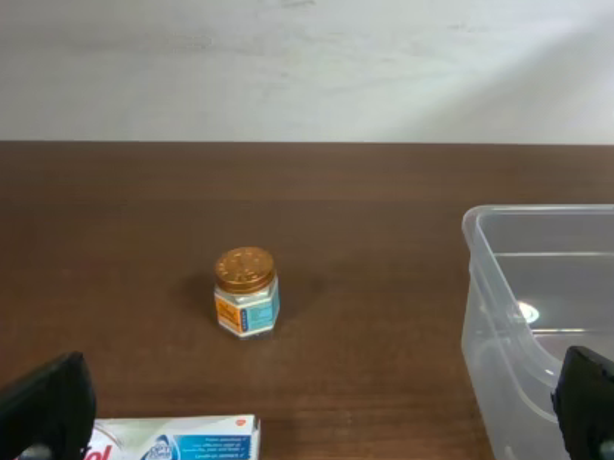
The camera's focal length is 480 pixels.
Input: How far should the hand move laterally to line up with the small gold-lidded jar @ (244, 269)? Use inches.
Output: left by 2.3 inches
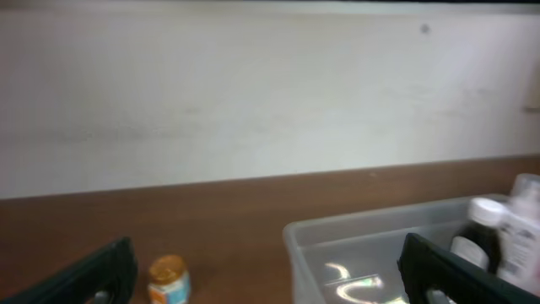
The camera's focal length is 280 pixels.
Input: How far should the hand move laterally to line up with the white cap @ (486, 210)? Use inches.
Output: right by 9.8 inches
